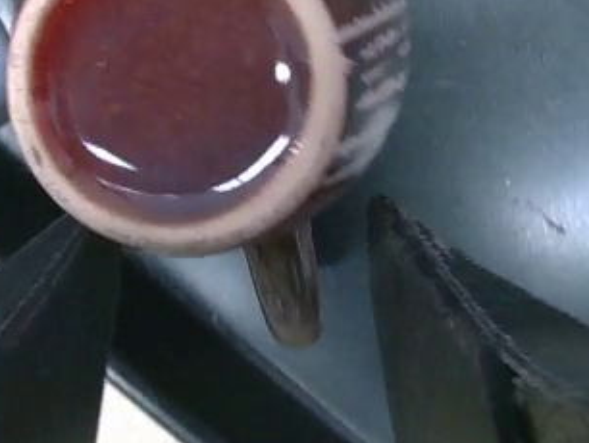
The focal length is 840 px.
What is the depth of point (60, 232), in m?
0.12
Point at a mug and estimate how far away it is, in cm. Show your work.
Position in the image: (208, 51)
Edges: (20, 15), (382, 145)
Size in the image = sqrt((382 - 20)^2 + (145 - 15)^2) = 385 px
True size: about 4.9 cm
Depth = focal length * true size / size in the image = 840 * 4.9 / 385 = 10.7 cm
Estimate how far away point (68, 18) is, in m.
0.10
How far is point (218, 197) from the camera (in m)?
0.10
